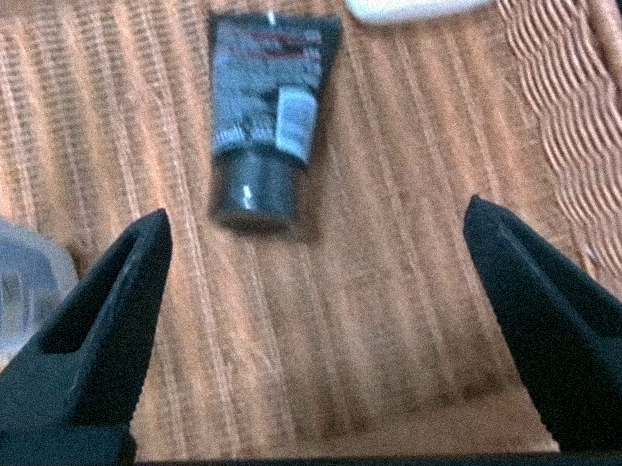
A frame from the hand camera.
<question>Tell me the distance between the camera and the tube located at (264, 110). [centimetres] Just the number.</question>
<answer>20.1</answer>
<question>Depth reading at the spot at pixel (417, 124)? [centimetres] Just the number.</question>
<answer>25.1</answer>
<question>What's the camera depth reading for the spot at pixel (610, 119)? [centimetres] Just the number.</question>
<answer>20.8</answer>
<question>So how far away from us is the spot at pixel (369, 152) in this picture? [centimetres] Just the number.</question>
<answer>24.6</answer>
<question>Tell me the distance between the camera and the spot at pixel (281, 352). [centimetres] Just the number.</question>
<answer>22.8</answer>
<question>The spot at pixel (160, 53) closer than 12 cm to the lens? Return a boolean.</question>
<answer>False</answer>
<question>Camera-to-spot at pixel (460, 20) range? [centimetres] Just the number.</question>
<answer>25.8</answer>
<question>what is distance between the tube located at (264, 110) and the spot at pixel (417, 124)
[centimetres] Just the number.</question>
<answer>9.9</answer>
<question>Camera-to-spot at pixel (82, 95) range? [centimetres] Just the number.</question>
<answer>23.1</answer>
